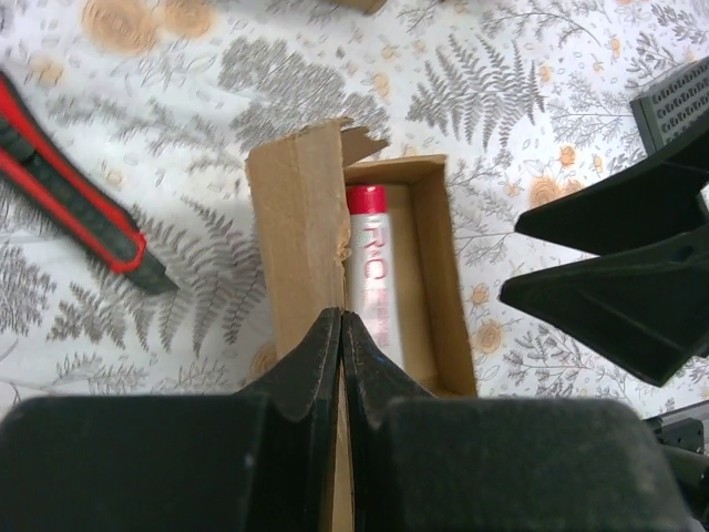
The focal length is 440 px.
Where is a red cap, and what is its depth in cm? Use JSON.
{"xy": [366, 198], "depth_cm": 29.8}
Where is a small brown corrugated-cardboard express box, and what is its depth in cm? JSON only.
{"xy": [299, 172], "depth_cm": 15.4}
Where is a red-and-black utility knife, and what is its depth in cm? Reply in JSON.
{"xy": [33, 165], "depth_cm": 23.0}
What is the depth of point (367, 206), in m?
0.30
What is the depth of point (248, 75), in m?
0.29
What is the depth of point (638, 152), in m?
0.47
